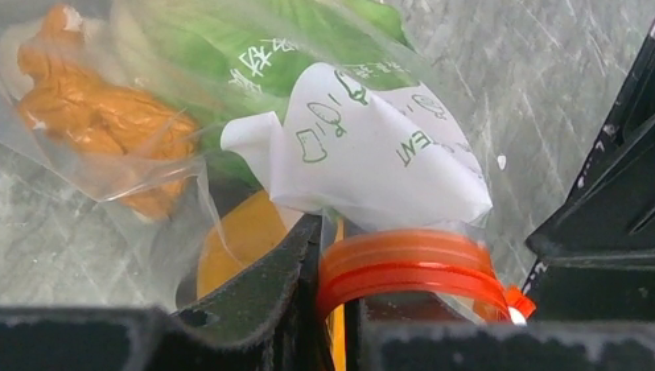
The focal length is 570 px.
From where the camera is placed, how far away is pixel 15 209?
0.274m

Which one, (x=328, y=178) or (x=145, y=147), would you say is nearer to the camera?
(x=328, y=178)

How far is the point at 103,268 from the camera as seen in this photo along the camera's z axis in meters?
0.292

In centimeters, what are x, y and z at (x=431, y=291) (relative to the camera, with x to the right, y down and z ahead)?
(1.8, 1.8, 9.6)

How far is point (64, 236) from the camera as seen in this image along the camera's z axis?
0.930ft

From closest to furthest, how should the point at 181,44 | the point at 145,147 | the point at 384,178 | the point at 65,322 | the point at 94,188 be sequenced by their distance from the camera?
1. the point at 65,322
2. the point at 384,178
3. the point at 181,44
4. the point at 145,147
5. the point at 94,188

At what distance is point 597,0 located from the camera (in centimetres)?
47.1

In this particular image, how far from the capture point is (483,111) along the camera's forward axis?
1.341 feet

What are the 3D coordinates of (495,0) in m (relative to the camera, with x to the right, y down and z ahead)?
(0.128, -0.140, 0.416)

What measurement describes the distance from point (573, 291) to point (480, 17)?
0.229 m

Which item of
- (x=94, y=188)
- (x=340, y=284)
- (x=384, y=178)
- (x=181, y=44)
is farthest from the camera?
(x=94, y=188)

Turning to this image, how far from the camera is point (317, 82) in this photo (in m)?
0.158

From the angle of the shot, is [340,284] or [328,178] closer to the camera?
[340,284]

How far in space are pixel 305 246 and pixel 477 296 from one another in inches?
1.30

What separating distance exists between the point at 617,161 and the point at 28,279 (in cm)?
26.5

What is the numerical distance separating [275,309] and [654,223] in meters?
0.178

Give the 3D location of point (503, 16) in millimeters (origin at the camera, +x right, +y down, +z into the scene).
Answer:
(135, -129, 420)

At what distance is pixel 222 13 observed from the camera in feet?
0.754

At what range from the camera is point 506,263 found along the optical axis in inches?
16.41

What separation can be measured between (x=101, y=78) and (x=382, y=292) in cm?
21.2

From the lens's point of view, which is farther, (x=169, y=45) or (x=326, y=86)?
(x=169, y=45)

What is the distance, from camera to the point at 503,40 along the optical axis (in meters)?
0.419

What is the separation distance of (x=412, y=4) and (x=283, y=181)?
26.8 centimetres
